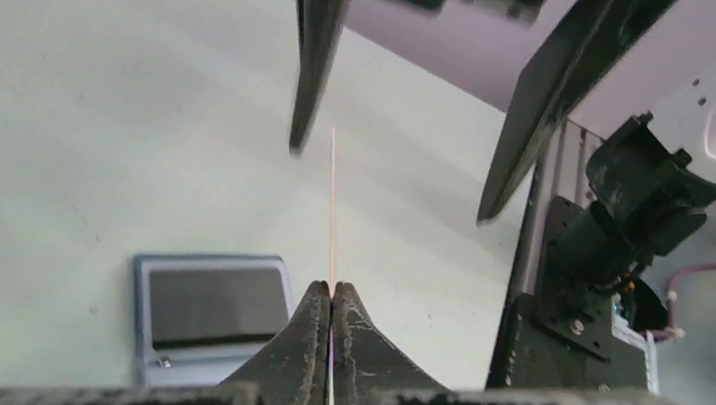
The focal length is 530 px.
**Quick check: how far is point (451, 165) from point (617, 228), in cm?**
18 centimeters

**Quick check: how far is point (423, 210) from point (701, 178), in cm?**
22 centimeters

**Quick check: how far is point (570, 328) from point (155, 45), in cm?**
47 centimeters

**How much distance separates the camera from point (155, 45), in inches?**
21 inches

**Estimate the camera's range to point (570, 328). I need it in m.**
0.44 meters

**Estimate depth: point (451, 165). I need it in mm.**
565 millimeters

